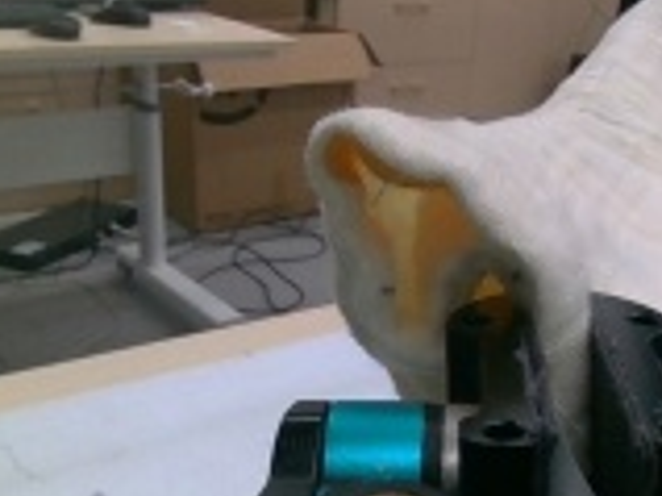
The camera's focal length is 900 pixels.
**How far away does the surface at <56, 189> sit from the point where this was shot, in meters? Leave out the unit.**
2.61

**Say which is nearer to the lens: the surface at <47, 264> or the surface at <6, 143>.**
surface at <6, 143>

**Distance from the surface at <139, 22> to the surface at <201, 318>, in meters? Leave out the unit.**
0.64

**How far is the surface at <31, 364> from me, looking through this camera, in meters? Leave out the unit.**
1.89

